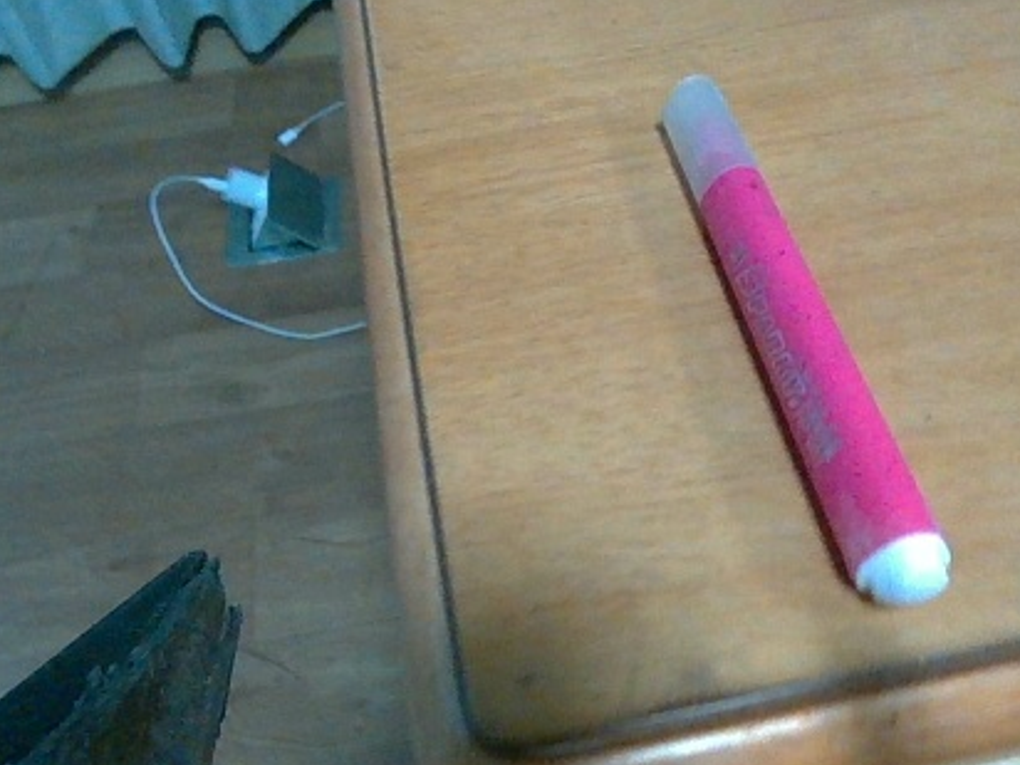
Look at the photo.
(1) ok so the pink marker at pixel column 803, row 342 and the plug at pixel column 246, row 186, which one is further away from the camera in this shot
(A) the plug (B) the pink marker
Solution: (A)
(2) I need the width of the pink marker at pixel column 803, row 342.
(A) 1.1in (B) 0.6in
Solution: (B)
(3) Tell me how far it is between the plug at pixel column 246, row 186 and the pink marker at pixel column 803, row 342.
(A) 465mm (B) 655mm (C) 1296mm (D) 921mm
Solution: (D)
